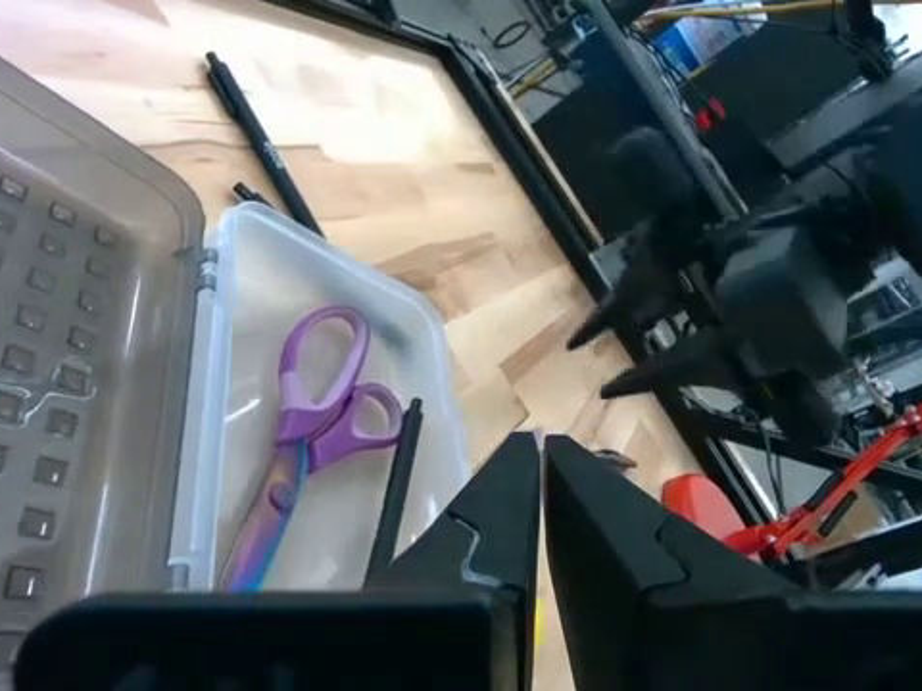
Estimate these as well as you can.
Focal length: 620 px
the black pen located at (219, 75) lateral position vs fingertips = Left: 16 centimeters
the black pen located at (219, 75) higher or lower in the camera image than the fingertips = Higher
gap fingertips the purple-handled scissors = 18 centimeters
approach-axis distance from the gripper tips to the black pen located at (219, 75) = 29 centimeters
